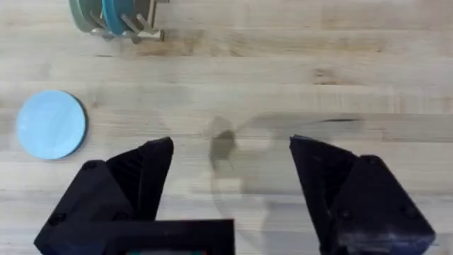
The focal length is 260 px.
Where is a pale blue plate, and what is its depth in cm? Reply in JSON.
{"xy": [52, 124], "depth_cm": 43.1}
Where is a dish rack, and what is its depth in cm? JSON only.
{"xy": [134, 25], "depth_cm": 40.0}
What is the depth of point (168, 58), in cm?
43.4
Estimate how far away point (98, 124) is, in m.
0.433
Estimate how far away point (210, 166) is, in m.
0.423
